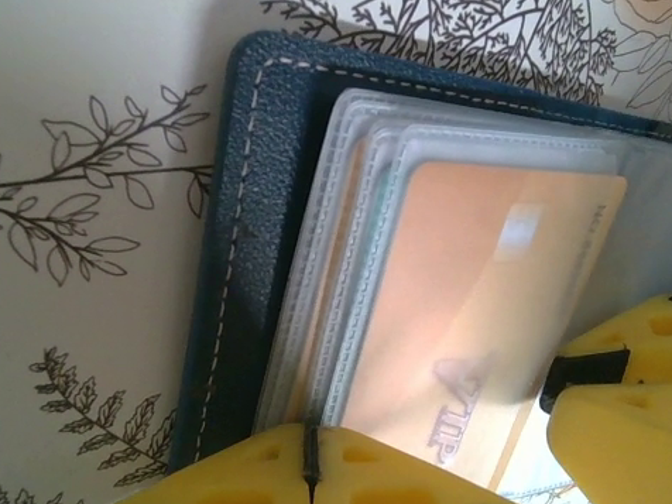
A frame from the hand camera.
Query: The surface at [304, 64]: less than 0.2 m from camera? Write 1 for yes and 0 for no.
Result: 1
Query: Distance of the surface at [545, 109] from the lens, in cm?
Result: about 10.6 cm
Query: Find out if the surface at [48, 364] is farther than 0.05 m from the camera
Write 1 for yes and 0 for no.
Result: 1
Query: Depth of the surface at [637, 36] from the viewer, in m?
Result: about 0.119 m
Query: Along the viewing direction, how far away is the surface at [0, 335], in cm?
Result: about 6.7 cm
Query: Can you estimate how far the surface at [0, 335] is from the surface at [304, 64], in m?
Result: about 0.053 m
